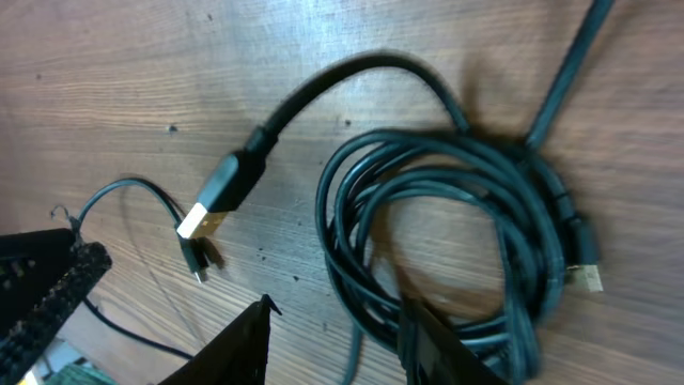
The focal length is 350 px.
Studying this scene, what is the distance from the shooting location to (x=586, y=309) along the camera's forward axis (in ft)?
0.470

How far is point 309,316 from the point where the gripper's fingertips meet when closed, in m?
0.154

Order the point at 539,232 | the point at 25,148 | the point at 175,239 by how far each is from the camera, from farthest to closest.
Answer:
1. the point at 25,148
2. the point at 175,239
3. the point at 539,232

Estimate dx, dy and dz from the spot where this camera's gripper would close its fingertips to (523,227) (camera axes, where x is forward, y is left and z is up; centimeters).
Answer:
(3.7, -7.1, 2.1)

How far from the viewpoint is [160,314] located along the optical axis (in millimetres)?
371

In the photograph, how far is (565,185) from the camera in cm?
13.3

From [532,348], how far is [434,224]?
6.5 cm

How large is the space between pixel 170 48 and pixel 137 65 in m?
0.044

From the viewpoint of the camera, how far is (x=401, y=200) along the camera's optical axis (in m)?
0.173

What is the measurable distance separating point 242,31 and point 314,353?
216 millimetres

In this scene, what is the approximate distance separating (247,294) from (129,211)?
0.510ft

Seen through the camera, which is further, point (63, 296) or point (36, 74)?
point (36, 74)

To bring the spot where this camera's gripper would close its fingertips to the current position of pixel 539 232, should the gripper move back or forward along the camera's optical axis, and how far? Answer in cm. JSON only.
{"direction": "forward", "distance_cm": 3.4}

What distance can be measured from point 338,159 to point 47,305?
0.160 meters

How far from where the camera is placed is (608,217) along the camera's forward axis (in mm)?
129

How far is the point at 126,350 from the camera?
470 mm

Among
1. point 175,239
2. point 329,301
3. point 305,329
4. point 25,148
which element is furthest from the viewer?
point 25,148

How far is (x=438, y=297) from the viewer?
7.06 inches

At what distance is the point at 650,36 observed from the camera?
10.8cm

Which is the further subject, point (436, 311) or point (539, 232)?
point (436, 311)

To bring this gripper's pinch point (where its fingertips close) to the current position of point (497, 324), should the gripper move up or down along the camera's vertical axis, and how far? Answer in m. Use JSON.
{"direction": "down", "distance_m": 0.026}

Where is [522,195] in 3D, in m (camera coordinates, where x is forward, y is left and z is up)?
(0.128, -0.068, -0.001)

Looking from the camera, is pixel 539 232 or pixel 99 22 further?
pixel 99 22

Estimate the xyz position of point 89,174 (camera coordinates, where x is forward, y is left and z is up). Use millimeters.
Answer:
(353, 256, 17)

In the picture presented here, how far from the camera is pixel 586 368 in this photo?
0.495ft

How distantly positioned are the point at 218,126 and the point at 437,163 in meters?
0.145

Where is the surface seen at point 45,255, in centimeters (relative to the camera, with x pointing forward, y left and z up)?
(14.5, 12.4, -2.7)
